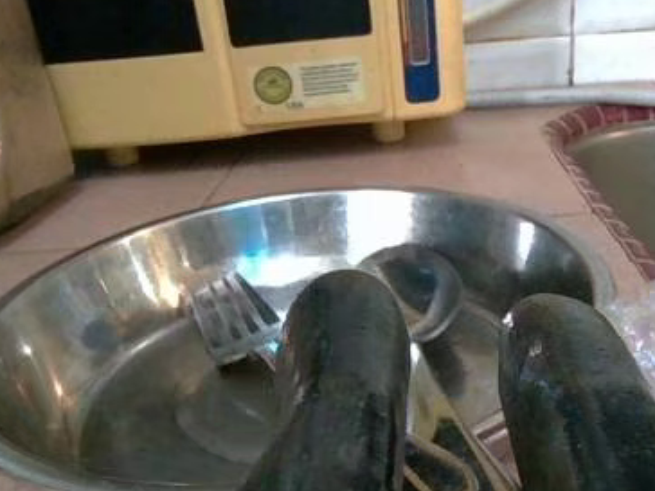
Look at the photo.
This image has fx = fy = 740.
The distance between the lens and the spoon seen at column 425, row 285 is 23.2 centimeters.
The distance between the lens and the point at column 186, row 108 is 38.7 centimeters.
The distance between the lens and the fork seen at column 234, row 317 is 22.9 centimeters.
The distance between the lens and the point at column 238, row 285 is 24.1 centimeters.
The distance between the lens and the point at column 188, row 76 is 38.1 centimeters.
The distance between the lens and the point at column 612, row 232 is 27.7 centimeters.
